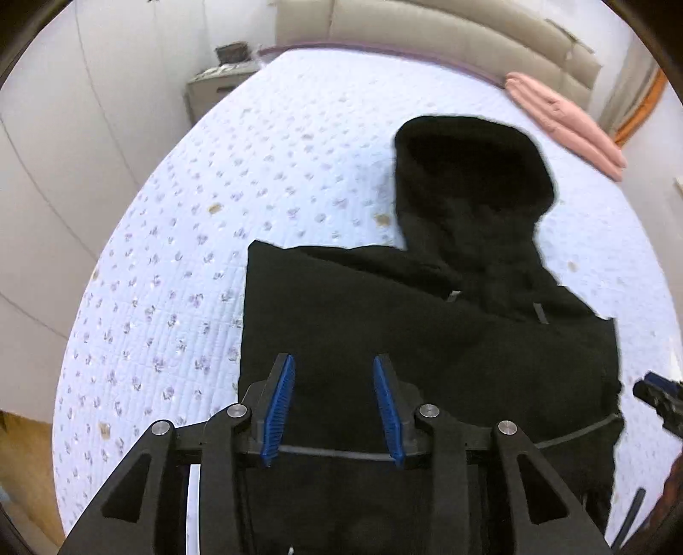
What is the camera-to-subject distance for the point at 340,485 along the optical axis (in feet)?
0.489

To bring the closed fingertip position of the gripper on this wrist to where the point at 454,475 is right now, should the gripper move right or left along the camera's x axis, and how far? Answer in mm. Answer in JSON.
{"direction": "right", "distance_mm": 30}

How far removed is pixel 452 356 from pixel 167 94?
1649 mm

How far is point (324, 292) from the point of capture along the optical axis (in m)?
0.214

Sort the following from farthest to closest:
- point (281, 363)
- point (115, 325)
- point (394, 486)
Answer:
1. point (115, 325)
2. point (394, 486)
3. point (281, 363)

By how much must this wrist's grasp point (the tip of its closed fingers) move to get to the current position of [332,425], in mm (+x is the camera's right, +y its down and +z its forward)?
(-3, 61, 40)

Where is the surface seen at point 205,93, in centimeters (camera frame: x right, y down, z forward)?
(-72.0, -108.5, 100.9)

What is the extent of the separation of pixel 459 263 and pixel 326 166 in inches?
9.68

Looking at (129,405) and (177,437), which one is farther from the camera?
(129,405)

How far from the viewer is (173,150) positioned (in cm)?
39.2

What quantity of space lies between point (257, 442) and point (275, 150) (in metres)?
0.426

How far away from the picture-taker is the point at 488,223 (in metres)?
0.277

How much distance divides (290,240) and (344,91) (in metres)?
0.526

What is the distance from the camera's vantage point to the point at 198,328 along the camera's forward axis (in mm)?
238

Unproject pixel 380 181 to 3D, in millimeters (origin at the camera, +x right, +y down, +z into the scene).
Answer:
(64, -159, 357)

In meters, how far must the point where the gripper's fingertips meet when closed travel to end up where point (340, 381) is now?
0.061

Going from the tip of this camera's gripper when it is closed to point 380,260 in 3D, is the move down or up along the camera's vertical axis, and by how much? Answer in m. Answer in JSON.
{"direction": "up", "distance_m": 0.062}

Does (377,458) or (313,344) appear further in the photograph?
(313,344)

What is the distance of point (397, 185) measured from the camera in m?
0.304

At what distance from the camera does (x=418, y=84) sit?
0.640 meters

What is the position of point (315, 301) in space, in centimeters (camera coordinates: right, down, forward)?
(-1.7, 0.8, 21.2)

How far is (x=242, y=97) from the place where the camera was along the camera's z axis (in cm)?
51.4

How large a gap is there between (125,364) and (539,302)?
1.508 feet

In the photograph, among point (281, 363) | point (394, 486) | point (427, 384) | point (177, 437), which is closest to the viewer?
point (177, 437)

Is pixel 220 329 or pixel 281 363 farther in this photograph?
pixel 220 329

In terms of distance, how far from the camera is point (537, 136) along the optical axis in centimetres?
59.0

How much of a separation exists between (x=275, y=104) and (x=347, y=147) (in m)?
0.261
